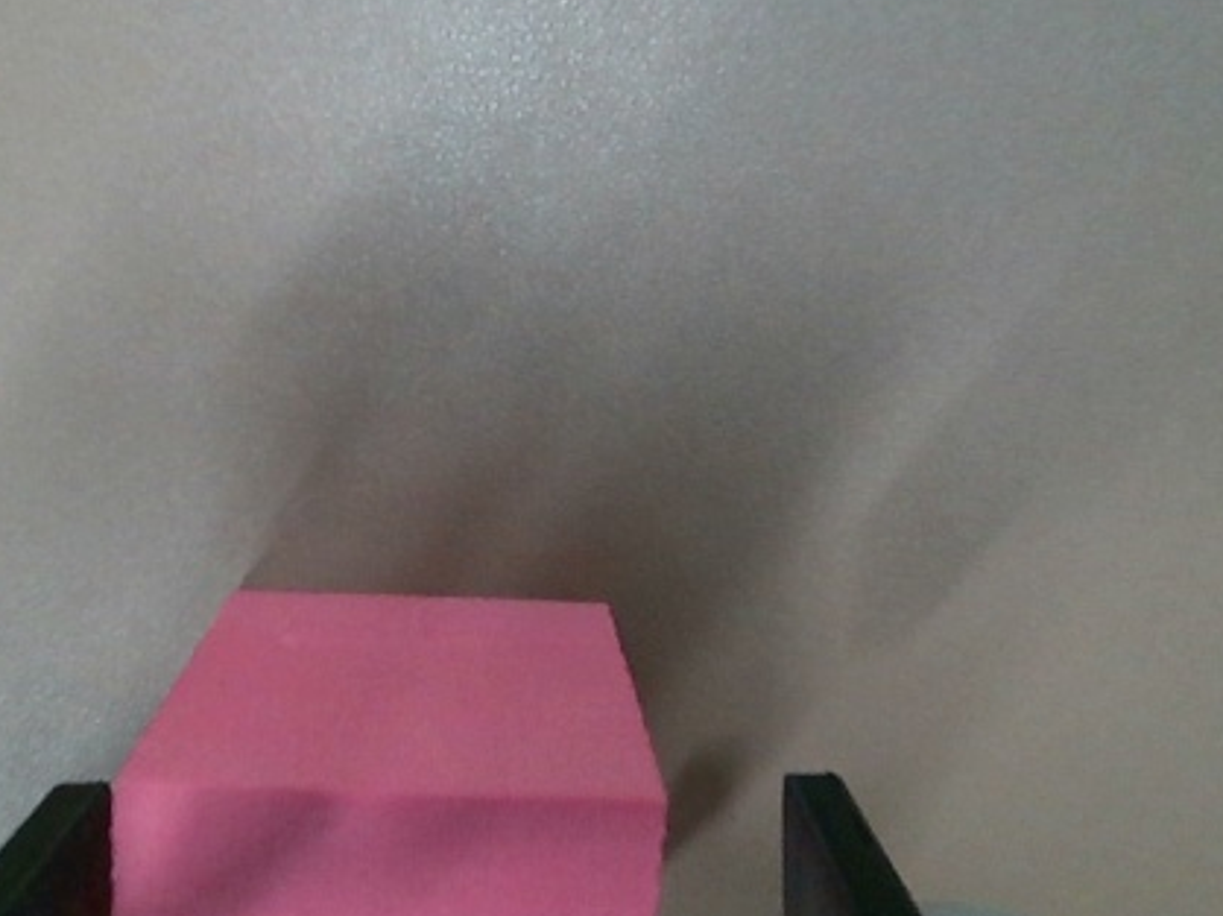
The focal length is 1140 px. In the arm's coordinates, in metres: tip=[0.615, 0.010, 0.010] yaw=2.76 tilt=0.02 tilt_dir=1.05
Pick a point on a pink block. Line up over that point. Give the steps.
Pink block: at (387, 812)
Where the gripper would land: (453, 791)
Offset right in the picture ~ -0.003 m
Offset up in the picture ~ 0.021 m
Picture right, in the arm's axes = (cos(yaw), sin(yaw)) = (cos(2.76), sin(2.76)) = (-0.928, 0.372)
Picture up, in the arm's axes = (-sin(yaw), cos(yaw)) = (-0.372, -0.928)
Move = offset right * picture right + offset up * picture up = -0.003 * (-0.928, 0.372) + 0.021 * (-0.372, -0.928) = (-0.005, -0.021) m
Target = tip + move = (0.615, 0.010) + (-0.005, -0.021) = (0.610, -0.011) m
Length of the move = sqrt((-0.005)**2 + (-0.021)**2) = 0.022 m
Lined up before the move (within 0.02 m)? 0.022 >= 0.02, so no
